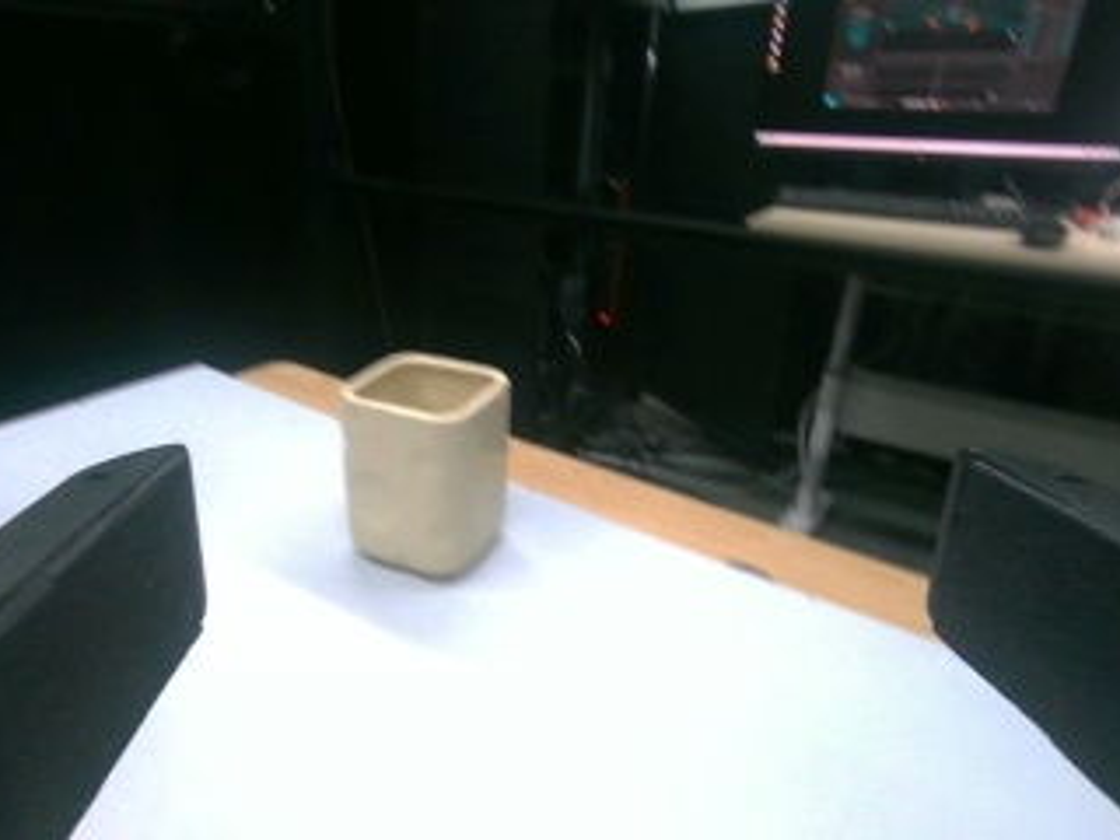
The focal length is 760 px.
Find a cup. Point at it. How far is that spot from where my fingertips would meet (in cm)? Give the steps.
Where the fingertips would meet: at (538, 463), depth ≈ 11.2 cm
Cup: at (425, 460), depth ≈ 41.2 cm
Forward = object depth - fingertip depth = 41.2 - 11.2 = 30.0 cm
Right of the fingertips ≈ -3.8 cm
Down from the fingertips ≈ 1.6 cm
Total distance = sqrt(forward^2 + right^2 + down^2) = sqrt(30.0^2 + (-3.8)^2 + 1.6^2) = 30.3 cm
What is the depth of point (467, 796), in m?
0.314
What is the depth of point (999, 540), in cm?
7.3
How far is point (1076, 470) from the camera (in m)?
1.469
